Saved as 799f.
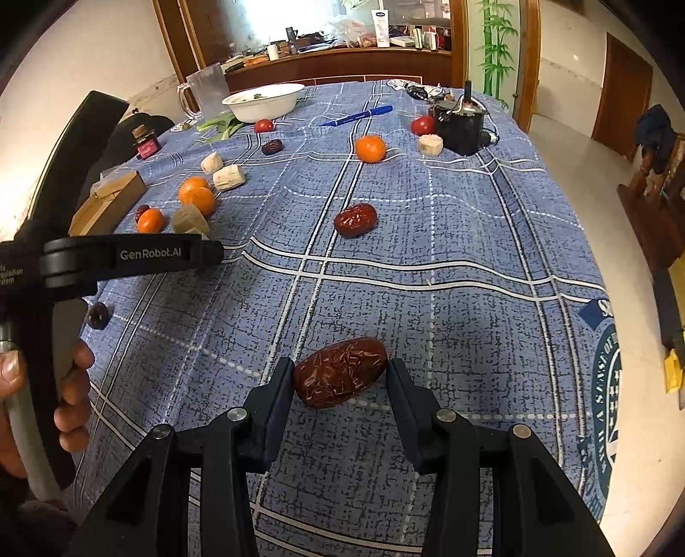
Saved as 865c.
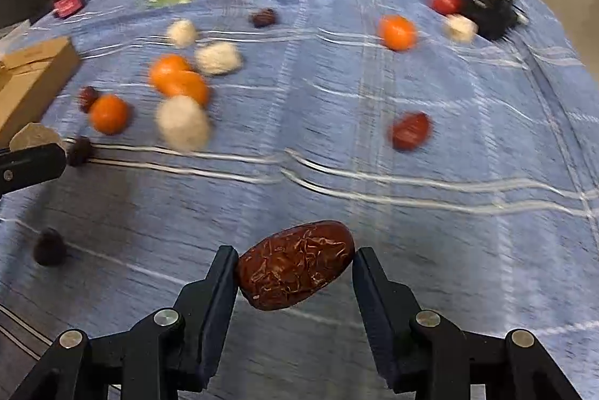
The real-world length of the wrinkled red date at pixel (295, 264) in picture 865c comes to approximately 4.3 cm.
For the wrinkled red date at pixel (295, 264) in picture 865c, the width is 2.5 cm.
